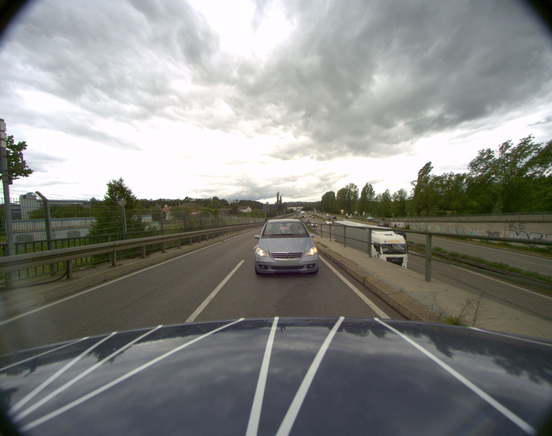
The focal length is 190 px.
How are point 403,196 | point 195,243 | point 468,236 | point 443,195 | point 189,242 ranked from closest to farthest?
point 189,242, point 195,243, point 468,236, point 443,195, point 403,196

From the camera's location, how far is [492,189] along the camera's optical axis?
1571 inches

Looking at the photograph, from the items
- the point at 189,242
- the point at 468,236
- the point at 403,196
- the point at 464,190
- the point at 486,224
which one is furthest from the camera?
the point at 403,196

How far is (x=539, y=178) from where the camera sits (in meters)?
39.2

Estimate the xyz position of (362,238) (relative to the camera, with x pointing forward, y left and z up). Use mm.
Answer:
(22088, -9752, -2143)

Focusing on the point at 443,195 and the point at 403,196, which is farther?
the point at 403,196

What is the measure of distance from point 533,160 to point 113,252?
62.2m

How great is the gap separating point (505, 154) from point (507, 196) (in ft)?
35.5

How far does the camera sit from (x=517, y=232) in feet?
92.3

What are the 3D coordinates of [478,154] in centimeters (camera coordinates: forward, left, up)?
(4554, -4729, 1537)

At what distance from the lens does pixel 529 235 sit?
26.6 meters

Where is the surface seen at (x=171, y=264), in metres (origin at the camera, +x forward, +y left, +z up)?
(7.87, 4.28, -1.78)

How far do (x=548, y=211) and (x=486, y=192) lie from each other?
40.7 feet

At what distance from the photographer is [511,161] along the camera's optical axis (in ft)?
137

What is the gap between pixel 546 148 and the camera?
36.9m

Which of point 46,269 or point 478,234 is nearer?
point 46,269

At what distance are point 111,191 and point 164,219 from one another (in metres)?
3.32

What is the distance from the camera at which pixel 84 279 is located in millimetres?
5392

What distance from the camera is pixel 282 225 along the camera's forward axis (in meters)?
6.52

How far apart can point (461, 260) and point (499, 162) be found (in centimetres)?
4062

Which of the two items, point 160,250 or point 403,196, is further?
point 403,196

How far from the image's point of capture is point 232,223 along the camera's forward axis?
24.6 metres

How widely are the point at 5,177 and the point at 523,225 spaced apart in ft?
153
